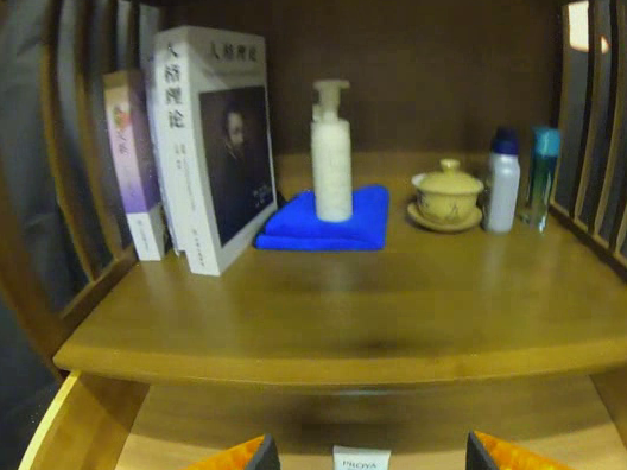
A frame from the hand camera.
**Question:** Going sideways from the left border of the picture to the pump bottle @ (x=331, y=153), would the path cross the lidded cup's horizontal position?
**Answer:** no

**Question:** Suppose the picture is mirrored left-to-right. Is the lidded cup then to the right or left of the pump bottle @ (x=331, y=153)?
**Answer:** left

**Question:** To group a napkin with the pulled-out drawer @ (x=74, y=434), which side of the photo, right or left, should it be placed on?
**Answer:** left

